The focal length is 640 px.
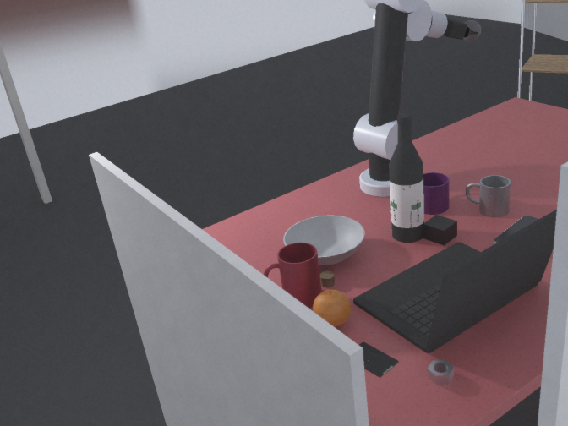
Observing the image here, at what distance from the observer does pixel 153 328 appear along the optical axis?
1548mm

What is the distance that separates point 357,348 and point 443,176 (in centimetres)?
94.5

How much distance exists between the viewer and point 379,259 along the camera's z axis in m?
1.455

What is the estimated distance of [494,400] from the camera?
3.441ft

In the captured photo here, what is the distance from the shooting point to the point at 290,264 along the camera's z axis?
1.280 m

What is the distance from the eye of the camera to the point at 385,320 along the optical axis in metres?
1.244

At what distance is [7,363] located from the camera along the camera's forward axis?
2561 millimetres

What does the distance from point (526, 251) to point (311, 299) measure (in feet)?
1.406

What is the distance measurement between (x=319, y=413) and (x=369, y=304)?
0.425m

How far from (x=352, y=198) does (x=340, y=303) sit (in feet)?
1.818

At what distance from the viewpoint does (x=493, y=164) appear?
1.813m

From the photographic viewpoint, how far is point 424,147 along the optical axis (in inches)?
77.70

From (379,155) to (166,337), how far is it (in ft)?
2.343

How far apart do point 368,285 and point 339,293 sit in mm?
145

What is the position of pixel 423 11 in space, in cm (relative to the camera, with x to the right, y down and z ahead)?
(36.1, -51.9, 165.1)

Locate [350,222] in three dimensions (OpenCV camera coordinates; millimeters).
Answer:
(158, 23, 1527)

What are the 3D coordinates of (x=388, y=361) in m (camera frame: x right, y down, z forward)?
(0.189, 0.268, 1.159)

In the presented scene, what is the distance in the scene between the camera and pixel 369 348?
1.195 meters
